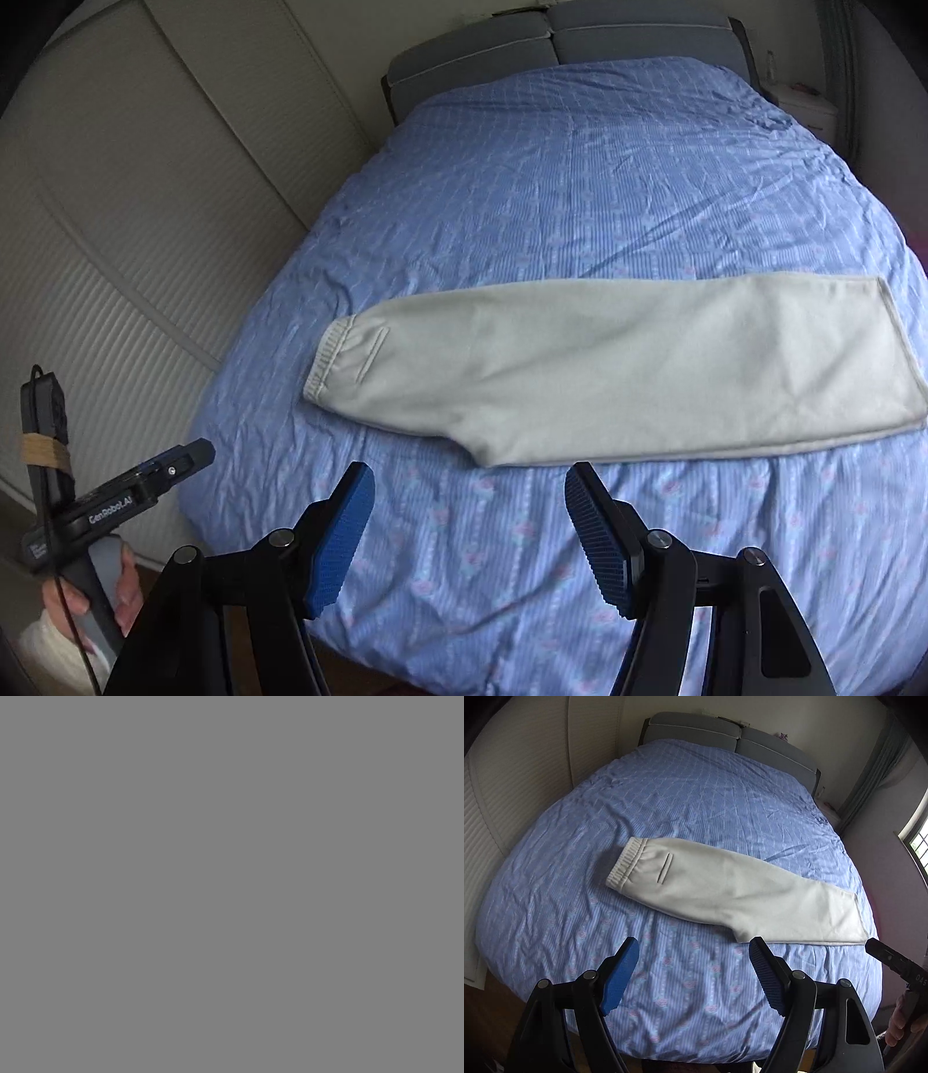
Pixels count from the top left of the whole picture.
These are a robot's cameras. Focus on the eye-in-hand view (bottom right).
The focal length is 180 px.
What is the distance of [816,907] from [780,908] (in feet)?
0.56

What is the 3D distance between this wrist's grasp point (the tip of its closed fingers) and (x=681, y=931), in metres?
0.26

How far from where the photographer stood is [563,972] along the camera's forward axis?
280 millimetres

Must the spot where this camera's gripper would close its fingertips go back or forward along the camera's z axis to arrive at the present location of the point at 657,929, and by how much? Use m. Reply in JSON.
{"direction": "forward", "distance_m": 0.244}

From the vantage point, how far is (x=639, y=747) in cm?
112.7

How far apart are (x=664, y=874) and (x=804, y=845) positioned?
2.180 ft

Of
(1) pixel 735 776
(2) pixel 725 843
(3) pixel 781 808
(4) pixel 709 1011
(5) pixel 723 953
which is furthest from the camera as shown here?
(1) pixel 735 776

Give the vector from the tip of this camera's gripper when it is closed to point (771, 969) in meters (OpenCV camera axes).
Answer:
(0.039, 0.004, -0.052)

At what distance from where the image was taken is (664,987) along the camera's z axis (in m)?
0.32

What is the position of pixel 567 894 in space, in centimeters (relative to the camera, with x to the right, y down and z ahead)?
(-31.8, 0.6, 36.9)

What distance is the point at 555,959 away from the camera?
0.29 meters

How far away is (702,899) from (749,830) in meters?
0.38

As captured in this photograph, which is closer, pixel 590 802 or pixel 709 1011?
pixel 709 1011

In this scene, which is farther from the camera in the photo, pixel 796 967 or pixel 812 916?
pixel 812 916

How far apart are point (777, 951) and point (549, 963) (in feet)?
1.81

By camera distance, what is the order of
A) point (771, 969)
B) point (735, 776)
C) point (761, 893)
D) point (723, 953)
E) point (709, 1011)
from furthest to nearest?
1. point (735, 776)
2. point (761, 893)
3. point (723, 953)
4. point (709, 1011)
5. point (771, 969)

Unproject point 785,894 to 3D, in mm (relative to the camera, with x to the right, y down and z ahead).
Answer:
(275, 6, 485)

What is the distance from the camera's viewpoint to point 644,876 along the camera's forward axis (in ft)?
1.27

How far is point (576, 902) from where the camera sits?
36.5 centimetres

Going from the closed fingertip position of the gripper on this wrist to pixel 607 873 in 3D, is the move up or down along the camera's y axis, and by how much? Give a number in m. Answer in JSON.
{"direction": "up", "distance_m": 0.086}

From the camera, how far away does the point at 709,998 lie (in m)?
0.32

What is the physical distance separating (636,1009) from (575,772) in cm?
185.5

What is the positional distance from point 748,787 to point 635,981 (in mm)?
1096

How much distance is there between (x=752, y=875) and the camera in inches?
19.40

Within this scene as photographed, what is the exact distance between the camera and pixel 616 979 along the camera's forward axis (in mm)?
75

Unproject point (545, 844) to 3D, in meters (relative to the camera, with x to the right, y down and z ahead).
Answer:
(-0.500, -0.163, 0.432)
